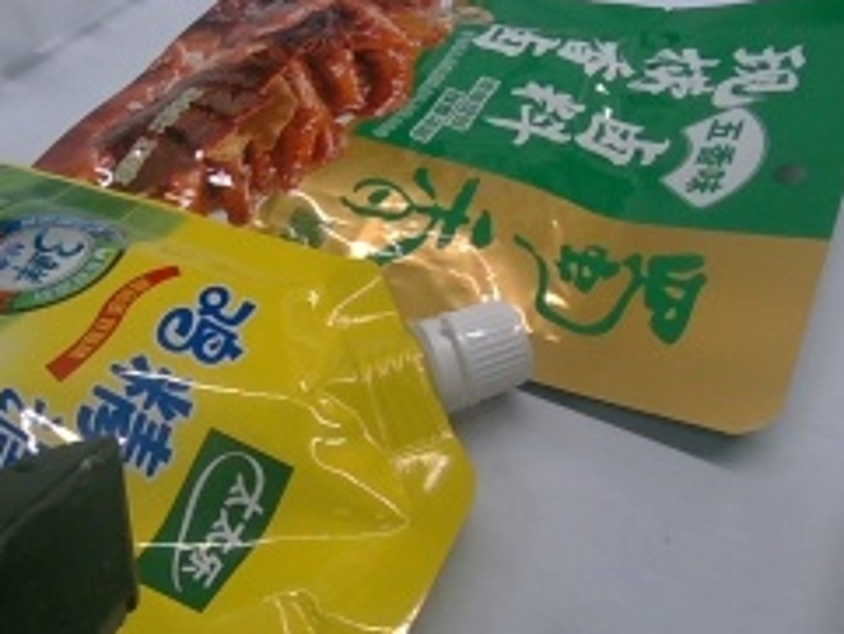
In reality, the white cap is 0.021 metres wide.
Given the packet at [569, 155] and the white cap, the farther one from the lens is the packet.
